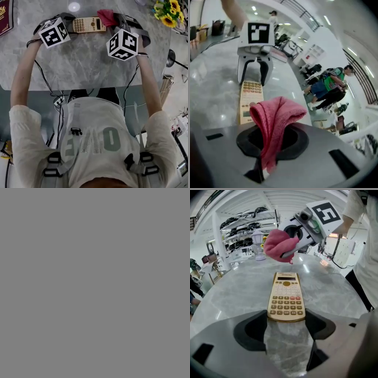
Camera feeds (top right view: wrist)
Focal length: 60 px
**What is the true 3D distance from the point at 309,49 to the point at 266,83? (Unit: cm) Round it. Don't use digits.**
Four hundred twenty-one centimetres.

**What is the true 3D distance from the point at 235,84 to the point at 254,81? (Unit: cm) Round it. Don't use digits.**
Seven centimetres.

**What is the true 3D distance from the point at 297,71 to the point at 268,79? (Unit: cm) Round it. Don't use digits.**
Three hundred sixteen centimetres.

